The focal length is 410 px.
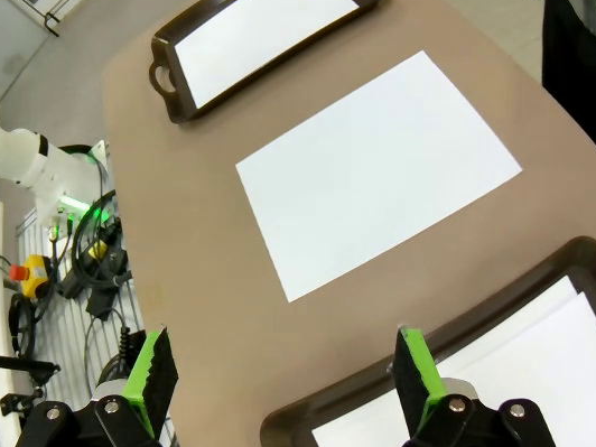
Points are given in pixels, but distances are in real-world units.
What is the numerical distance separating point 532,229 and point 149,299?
0.478 m

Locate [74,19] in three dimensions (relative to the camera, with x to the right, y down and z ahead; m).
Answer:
(-2.275, -2.094, 3.317)

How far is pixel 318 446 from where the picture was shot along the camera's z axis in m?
0.367

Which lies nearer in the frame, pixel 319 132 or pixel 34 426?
pixel 34 426

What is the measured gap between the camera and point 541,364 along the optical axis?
31.3 cm

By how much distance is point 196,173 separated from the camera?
56.4 cm

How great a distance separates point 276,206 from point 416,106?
210 mm

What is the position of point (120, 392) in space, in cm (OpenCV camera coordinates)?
(-5.1, 4.9, 10.1)

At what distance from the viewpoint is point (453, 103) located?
0.444 m

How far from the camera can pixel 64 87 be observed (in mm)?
2769

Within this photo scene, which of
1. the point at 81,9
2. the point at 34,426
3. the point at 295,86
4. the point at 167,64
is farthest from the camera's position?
the point at 81,9

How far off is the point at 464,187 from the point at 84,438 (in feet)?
1.341

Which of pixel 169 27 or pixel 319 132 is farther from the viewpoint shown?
pixel 169 27

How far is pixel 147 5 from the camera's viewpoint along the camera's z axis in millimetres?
2706

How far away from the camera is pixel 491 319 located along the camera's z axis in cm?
34.7

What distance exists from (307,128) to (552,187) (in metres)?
0.308

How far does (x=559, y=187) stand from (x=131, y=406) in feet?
1.406

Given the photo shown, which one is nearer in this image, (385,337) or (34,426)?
(34,426)

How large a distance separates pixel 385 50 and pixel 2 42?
4538 millimetres

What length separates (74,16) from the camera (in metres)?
3.369

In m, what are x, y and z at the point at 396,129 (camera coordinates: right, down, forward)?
(0.117, -0.111, 0.463)

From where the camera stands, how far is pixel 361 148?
18.60 inches

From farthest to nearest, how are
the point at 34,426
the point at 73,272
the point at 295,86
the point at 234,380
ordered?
the point at 73,272 → the point at 295,86 → the point at 234,380 → the point at 34,426
